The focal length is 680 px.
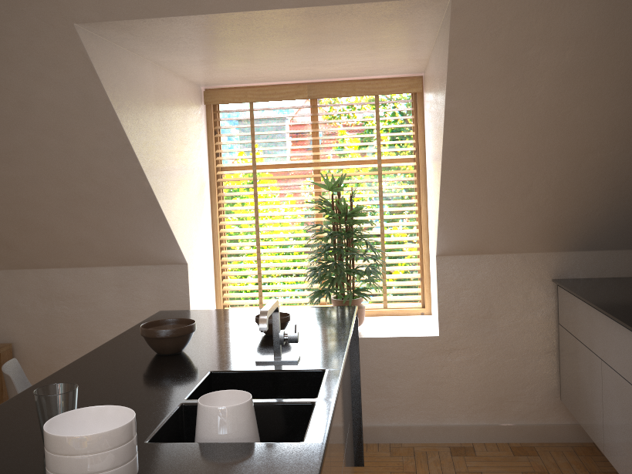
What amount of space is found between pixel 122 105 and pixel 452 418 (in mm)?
2503

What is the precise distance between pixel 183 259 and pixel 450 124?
181cm

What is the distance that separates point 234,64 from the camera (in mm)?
3686

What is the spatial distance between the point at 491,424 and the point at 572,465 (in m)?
0.49

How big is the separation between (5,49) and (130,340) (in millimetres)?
1290

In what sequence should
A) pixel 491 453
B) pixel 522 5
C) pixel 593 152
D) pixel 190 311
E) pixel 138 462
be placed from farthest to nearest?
pixel 491 453 → pixel 190 311 → pixel 593 152 → pixel 522 5 → pixel 138 462

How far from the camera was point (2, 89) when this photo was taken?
294 cm

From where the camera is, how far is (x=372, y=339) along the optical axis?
3986 mm

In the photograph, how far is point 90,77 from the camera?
286 centimetres

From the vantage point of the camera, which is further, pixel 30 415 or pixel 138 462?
pixel 30 415

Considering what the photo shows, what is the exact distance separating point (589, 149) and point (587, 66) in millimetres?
515

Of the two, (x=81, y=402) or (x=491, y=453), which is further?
(x=491, y=453)

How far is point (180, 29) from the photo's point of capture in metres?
2.81

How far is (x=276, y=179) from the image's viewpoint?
15.2 ft

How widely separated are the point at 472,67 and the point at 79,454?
2.11m

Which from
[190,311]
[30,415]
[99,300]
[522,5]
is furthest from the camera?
[99,300]

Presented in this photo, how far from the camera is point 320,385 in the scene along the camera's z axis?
6.86ft

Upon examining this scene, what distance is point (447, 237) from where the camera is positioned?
375cm

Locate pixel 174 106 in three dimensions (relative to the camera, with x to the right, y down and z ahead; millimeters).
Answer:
(-810, -749, 3894)

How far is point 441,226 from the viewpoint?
367 cm

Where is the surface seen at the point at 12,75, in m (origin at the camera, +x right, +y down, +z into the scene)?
(-1.28, -0.68, 2.87)

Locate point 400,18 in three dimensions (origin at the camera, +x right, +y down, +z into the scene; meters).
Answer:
(0.35, -0.91, 2.80)

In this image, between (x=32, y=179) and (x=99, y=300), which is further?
(x=99, y=300)
